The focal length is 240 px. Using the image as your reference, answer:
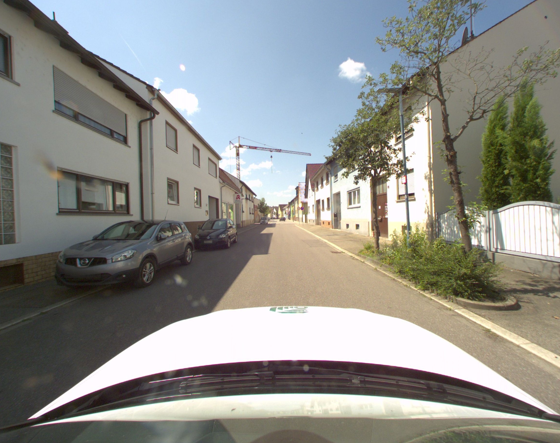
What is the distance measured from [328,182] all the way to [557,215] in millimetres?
21030

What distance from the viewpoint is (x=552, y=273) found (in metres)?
4.75

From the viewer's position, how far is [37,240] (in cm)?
608

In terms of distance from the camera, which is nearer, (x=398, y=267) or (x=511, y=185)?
(x=398, y=267)

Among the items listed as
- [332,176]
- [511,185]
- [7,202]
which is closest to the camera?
[7,202]

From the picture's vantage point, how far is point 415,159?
9540 millimetres

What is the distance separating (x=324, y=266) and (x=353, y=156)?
3.83m

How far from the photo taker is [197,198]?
17.7m

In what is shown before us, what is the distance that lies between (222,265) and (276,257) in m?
2.09

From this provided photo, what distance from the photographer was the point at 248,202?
1890 inches

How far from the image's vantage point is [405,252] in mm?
5774

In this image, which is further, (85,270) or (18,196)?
(18,196)

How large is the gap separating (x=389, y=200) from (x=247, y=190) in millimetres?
36740

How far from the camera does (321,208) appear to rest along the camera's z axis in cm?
3036

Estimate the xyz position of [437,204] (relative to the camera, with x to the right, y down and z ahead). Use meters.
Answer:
(5.87, -0.62, 8.58)

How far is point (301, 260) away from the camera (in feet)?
26.8

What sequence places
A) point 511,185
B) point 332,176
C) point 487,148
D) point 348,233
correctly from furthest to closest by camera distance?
1. point 332,176
2. point 348,233
3. point 487,148
4. point 511,185

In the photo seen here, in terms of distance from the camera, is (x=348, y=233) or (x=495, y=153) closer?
(x=495, y=153)

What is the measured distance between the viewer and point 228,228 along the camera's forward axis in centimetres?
1300

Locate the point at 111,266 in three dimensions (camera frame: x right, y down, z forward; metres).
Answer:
(-3.53, 0.92, 5.03)

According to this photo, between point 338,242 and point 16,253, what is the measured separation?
11838mm

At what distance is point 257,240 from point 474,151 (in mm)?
11977

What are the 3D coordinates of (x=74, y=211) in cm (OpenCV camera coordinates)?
(-619, -31, 725)
